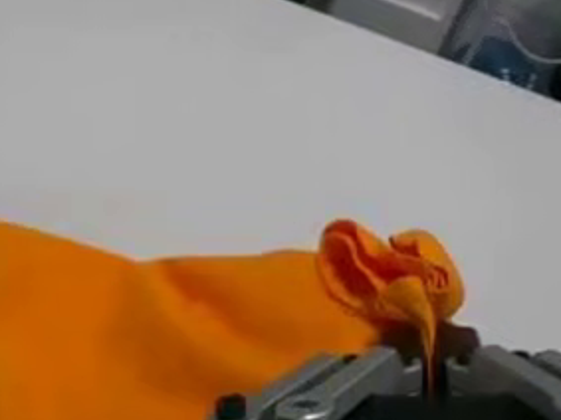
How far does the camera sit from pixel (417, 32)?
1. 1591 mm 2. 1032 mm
1. 1591 mm
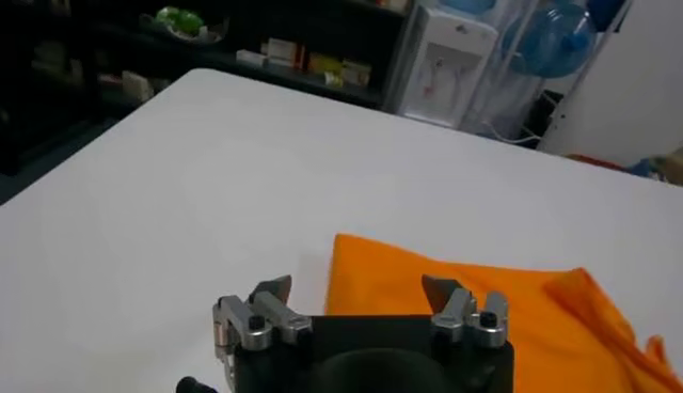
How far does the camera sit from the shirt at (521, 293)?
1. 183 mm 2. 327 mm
2. 327 mm
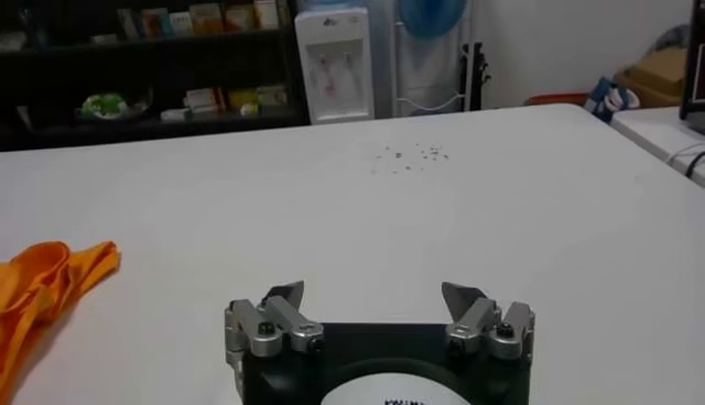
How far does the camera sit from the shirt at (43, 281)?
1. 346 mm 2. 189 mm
1. 346 mm
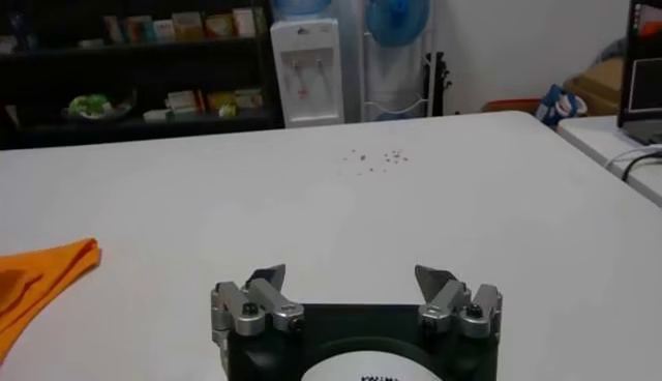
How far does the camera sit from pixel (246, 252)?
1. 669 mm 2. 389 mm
2. 389 mm
